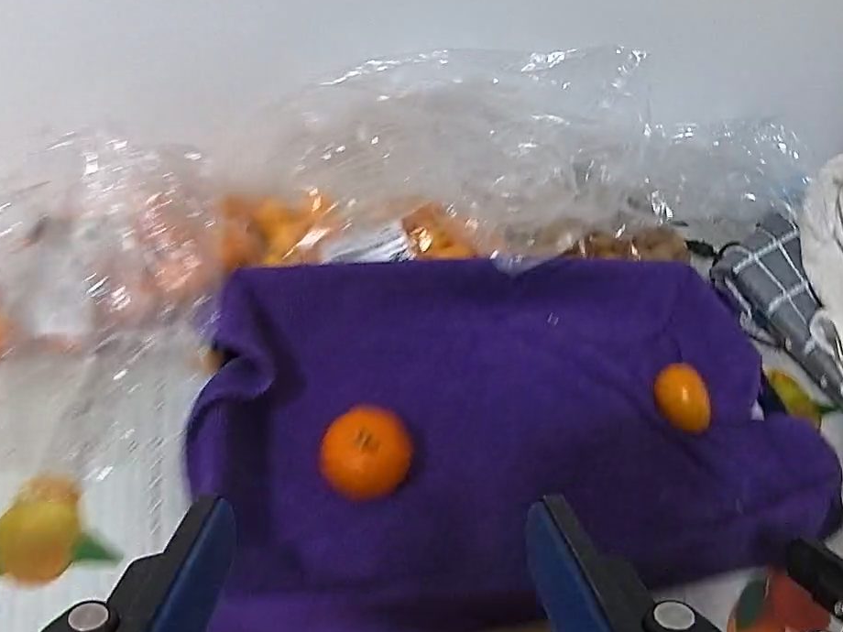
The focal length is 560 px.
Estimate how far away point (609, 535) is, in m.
0.26
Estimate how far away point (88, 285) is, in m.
0.30
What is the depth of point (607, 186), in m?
0.37
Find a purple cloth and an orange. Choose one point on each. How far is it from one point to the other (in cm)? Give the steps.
Purple cloth: at (482, 358), depth: about 33.7 cm
Orange: at (367, 452), depth: about 24.9 cm
Difference in the image plane: about 7.9 cm
Depth difference = 33.7 - 24.9 = 8.8 cm
Straight-line distance = sqrt(difference in the image plane^2 + depth difference^2) = sqrt(7.9^2 + 8.8^2) = 11.8 cm
